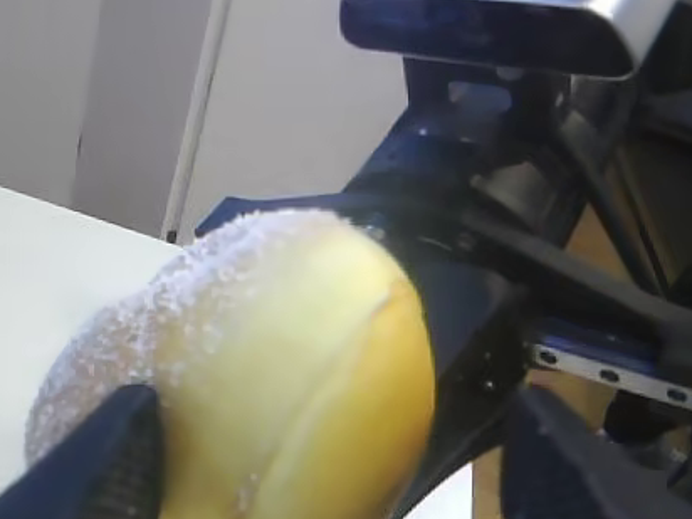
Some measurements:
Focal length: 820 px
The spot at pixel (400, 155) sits 26.0 centimetres from the camera.
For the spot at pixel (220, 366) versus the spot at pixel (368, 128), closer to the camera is the spot at pixel (220, 366).
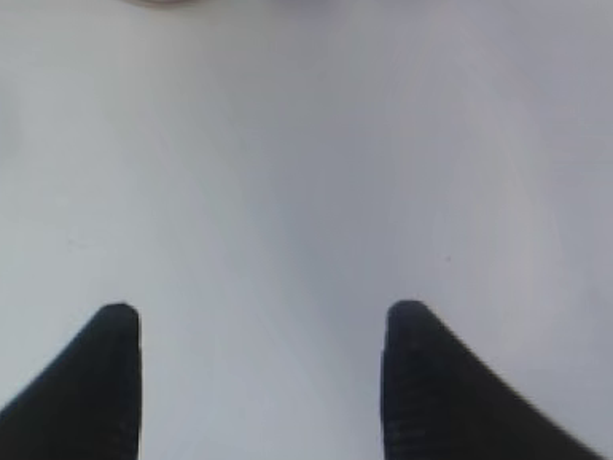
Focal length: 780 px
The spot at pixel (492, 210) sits 30.1 centimetres from the camera.
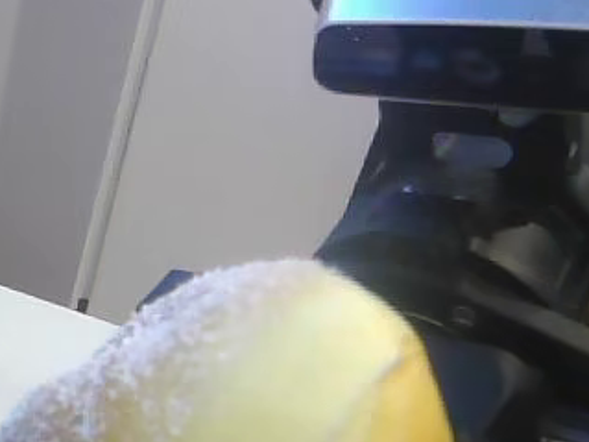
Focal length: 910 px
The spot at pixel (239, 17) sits 138.3 centimetres from the camera.
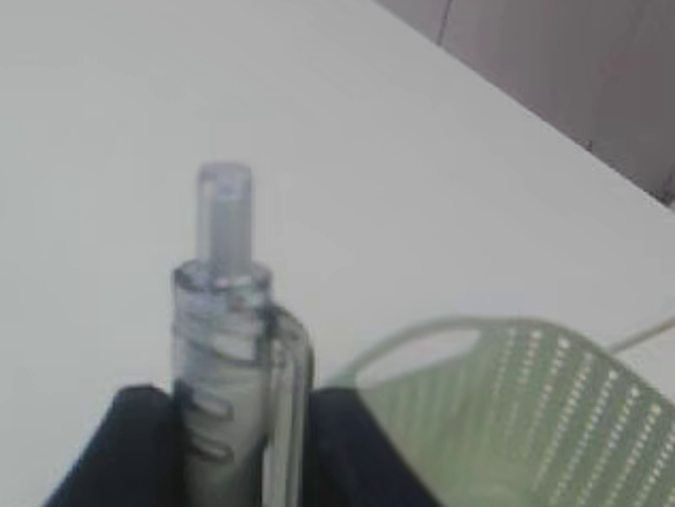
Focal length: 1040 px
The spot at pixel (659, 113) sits 165.9 centimetres from the camera.
